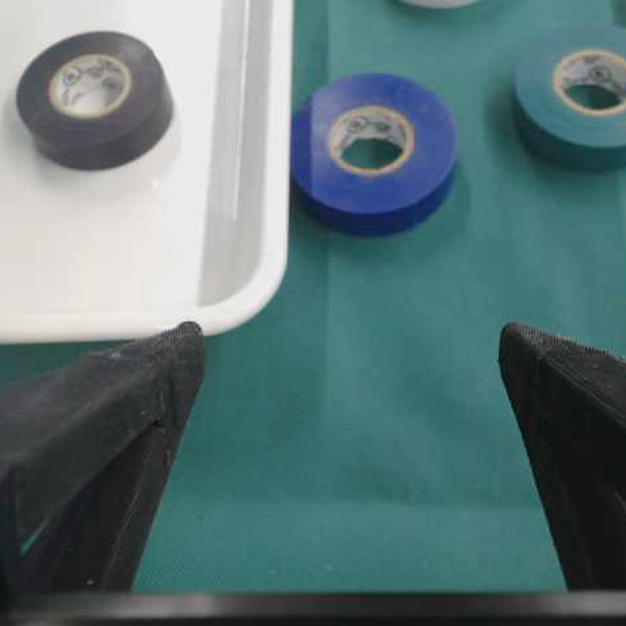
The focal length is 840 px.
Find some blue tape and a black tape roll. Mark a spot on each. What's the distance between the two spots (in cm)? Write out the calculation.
Blue tape: pixel (373, 202), depth ≈ 34.5 cm
Black tape roll: pixel (93, 97), depth ≈ 39.4 cm
Difference in the image plane ≈ 14.1 cm
Depth difference = 39.4 - 34.5 = 4.9 cm
Straight-line distance = √(difference in the image plane² + depth difference²) = √(14.1² + 4.9²) = 14.9 cm
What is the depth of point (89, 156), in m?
0.369
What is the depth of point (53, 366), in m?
0.339
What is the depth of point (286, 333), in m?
0.339
